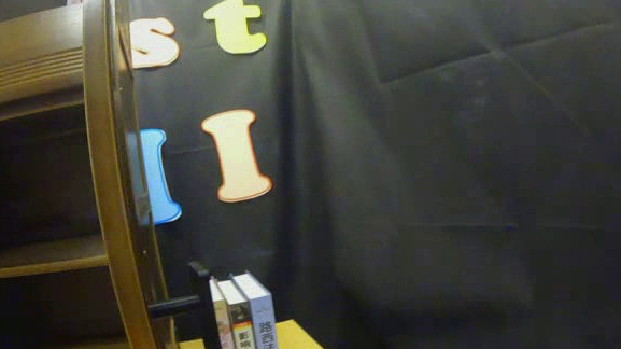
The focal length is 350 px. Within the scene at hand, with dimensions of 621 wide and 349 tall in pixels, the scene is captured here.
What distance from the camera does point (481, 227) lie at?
51.9 centimetres

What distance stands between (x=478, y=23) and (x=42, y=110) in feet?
2.198

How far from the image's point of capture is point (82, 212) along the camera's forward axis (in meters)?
0.489

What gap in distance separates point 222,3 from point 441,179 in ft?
3.454

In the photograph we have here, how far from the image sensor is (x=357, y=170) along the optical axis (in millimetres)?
821

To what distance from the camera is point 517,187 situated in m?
0.466

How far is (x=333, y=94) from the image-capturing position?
93.7 centimetres

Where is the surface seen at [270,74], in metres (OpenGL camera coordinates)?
(-0.122, 0.391, -1.141)

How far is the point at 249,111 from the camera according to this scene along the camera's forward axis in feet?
3.616

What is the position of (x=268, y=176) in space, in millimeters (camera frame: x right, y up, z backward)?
(-133, -6, -1097)

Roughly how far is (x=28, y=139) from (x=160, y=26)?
796mm

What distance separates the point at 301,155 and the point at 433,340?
72.9 centimetres

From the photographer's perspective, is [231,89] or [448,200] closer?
[448,200]

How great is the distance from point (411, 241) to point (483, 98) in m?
0.336

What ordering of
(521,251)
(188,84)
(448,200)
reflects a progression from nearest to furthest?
(521,251) → (448,200) → (188,84)

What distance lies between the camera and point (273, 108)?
112.8cm

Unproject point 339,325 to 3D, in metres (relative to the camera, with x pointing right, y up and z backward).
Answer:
(0.101, -0.476, -0.890)

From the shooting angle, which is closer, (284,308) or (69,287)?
(69,287)

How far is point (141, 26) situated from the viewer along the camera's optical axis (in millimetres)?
993

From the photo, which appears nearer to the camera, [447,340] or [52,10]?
[52,10]

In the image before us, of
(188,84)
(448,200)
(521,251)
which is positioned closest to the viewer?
(521,251)

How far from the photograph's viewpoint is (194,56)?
1.068m

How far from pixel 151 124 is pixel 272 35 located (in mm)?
571
